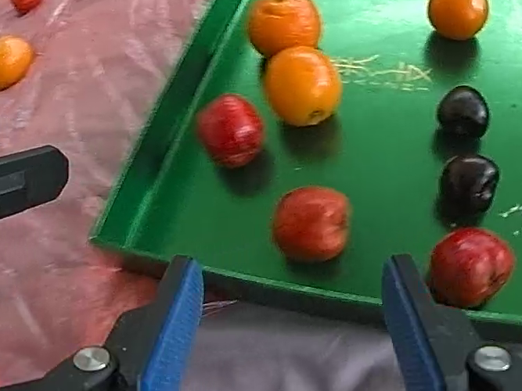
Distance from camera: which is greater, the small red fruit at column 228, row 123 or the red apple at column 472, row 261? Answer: the small red fruit
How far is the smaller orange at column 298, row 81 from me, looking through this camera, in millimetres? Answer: 241 millimetres
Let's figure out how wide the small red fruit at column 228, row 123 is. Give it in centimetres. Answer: 3.1 centimetres
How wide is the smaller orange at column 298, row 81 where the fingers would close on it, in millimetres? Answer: 38 millimetres
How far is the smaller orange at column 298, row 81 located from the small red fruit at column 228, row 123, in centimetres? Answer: 4.1 centimetres
